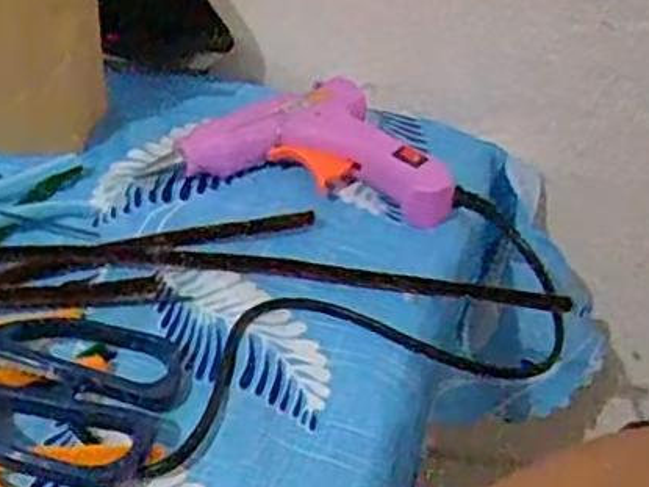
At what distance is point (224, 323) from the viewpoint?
35.7 centimetres

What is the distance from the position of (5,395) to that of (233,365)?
3.27 inches

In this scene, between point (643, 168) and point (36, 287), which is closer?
point (36, 287)

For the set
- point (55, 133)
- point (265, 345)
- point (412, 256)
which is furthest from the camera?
point (55, 133)

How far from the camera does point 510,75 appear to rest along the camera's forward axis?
0.50 meters

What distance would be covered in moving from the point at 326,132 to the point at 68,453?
0.21 metres

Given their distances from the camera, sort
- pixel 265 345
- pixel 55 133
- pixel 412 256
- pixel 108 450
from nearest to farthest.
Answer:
pixel 108 450 < pixel 265 345 < pixel 412 256 < pixel 55 133

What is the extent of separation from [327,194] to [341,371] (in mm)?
117

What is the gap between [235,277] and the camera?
0.38m

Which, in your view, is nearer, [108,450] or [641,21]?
[108,450]

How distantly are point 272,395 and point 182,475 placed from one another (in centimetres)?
4.6

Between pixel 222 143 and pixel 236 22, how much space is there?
133 mm

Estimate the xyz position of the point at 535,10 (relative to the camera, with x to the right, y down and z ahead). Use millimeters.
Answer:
(108, -119, 472)

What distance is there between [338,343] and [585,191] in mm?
228

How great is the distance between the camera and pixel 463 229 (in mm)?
416

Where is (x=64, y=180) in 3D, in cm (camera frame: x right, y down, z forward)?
(-12.2, -2.9, 41.9)

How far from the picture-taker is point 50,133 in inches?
17.79

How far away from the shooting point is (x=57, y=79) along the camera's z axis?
438mm

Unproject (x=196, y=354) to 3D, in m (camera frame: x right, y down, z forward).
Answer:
(-0.049, 0.042, 0.343)

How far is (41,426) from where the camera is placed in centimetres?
30.1

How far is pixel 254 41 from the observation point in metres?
0.55

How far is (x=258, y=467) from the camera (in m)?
0.30
